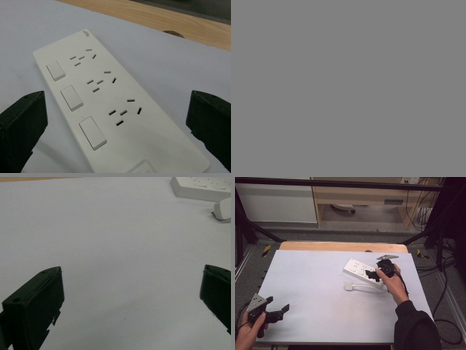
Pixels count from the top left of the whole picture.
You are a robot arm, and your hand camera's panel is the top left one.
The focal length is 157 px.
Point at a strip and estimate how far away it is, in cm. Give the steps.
Pixel: (109, 104)
Edge pixels: (81, 147), (143, 90)
Size in pixels = sqrt((143 - 81)^2 + (147 - 90)^2) = 84 px
Real size ≈ 8.3 cm
Distance = focal length * real size / size in pixels = 157 * 8.3 / 84 = 15.5 cm
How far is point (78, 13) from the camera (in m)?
0.288
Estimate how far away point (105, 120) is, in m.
0.149
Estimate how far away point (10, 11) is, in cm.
30.5
